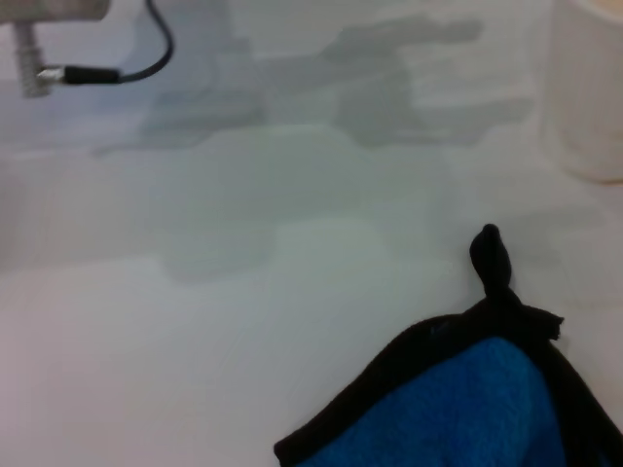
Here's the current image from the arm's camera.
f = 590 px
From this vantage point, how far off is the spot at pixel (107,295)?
approx. 226 millimetres

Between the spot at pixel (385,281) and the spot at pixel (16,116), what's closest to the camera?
the spot at pixel (385,281)

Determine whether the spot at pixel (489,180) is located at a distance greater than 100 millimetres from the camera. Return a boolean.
true

